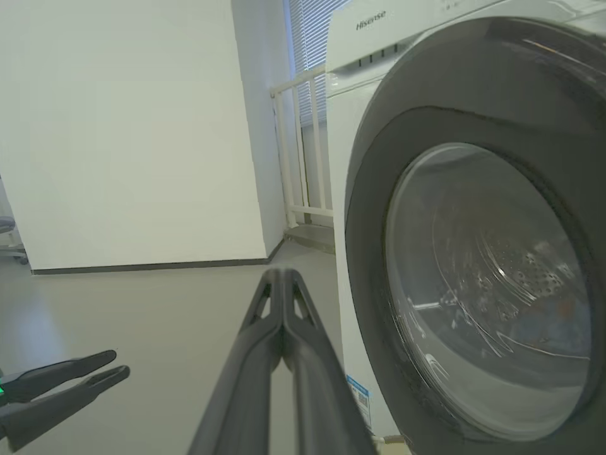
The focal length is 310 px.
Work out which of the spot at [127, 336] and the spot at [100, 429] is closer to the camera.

The spot at [100, 429]

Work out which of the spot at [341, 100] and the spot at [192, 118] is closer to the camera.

The spot at [341, 100]

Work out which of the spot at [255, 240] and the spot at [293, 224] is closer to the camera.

The spot at [255, 240]

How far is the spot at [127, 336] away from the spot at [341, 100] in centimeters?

107 centimeters

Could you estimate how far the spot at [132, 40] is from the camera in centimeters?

136 centimeters

